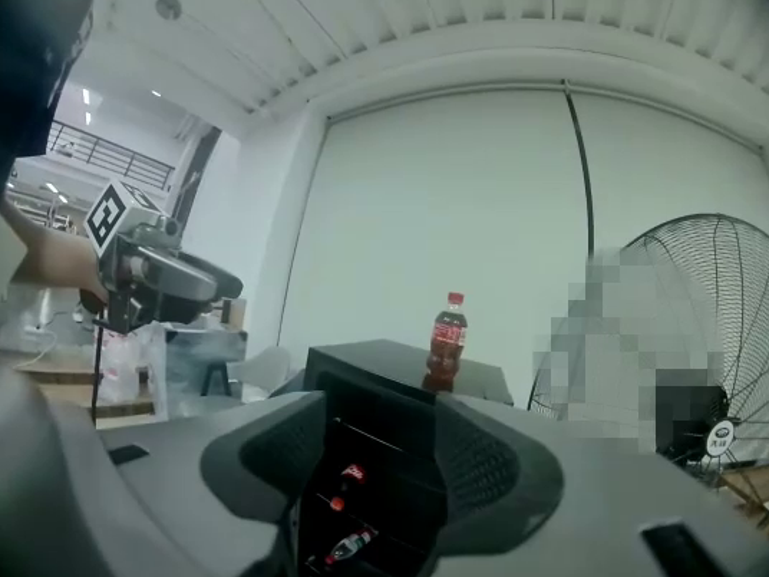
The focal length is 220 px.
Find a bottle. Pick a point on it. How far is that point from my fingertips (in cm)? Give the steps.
Where the fingertips would meet: pixel (367, 387), depth ≈ 10.7 cm
Bottle: pixel (446, 342), depth ≈ 35.9 cm
Ahead = object depth − fingertip depth = 35.9 − 10.7 = 25.2 cm
Right of the fingertips ≈ 12.1 cm
Down from the fingertips ≈ 4.5 cm
Distance = √(ahead² + right² + down²) = √(25.2² + 12.1² + 4.5²) = 28.3 cm
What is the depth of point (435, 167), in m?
1.083
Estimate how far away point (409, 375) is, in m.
0.365
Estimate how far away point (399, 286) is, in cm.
109.3
